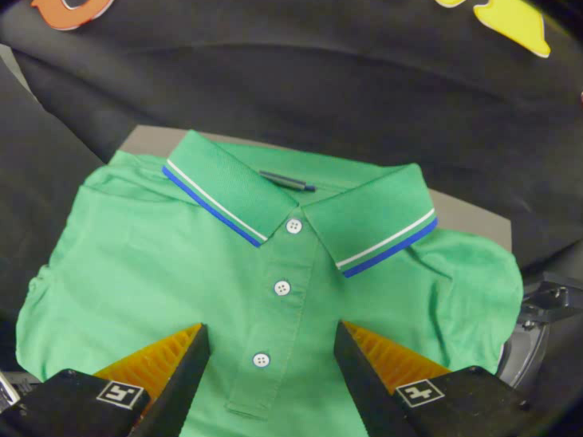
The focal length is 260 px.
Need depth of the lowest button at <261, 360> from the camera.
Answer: Approximately 0.122 meters.
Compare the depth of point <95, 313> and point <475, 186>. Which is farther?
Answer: Point <475, 186>.
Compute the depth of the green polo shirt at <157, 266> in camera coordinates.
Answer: Approximately 0.147 meters.
